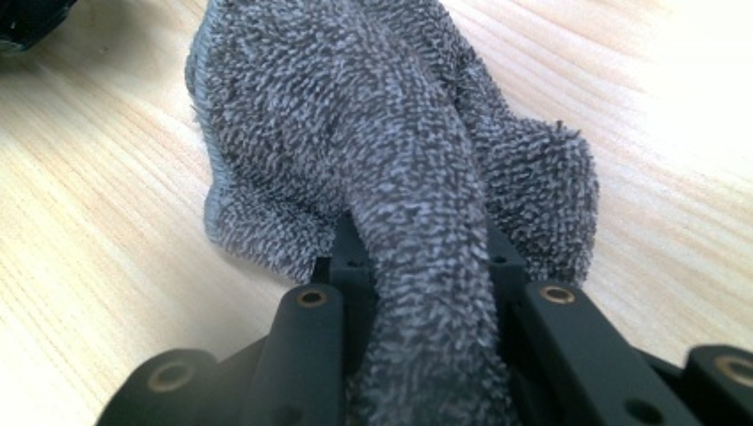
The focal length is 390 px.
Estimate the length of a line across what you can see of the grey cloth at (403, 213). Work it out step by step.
True span ≈ 10.0 cm
Edge pixels: (205, 213), (595, 213)
Apparent span = 595 - 205 = 390 px
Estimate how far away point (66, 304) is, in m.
0.112
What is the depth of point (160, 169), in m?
0.129
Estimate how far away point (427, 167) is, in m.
0.079
